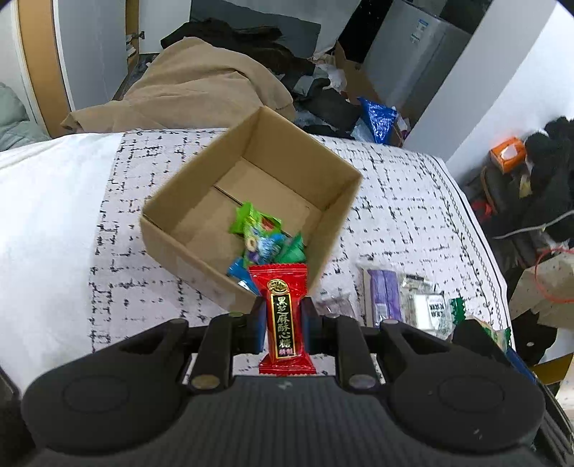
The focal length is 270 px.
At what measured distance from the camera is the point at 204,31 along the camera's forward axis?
1059 mm

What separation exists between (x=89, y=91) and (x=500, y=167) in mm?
1556

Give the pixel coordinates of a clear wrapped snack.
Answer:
[335, 305]

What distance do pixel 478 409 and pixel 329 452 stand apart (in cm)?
3.6

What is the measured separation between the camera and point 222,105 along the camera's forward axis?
51.5 centimetres

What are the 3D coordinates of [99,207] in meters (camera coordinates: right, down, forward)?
(-0.244, -0.040, 0.289)

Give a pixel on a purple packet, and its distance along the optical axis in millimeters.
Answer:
[384,293], 304 millimeters

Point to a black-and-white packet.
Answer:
[429,305]

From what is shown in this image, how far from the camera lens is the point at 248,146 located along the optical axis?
345mm

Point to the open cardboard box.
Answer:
[187,205]

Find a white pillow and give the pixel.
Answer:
[47,223]

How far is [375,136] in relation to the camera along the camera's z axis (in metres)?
1.066

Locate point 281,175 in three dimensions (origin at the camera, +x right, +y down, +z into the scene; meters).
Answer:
(-0.004, -0.085, 0.358)

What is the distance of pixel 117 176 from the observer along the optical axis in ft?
1.049

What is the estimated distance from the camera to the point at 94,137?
0.343 meters

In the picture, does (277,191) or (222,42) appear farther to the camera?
(222,42)

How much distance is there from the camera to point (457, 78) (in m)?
0.659

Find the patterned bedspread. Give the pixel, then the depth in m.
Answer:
[395, 201], 0.423 m

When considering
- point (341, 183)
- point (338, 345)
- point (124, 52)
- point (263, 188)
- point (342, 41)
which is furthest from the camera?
point (342, 41)

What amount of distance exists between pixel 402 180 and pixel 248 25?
1504mm

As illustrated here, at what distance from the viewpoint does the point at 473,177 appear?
87.1cm

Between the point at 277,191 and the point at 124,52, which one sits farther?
the point at 124,52

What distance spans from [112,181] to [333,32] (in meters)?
1.827
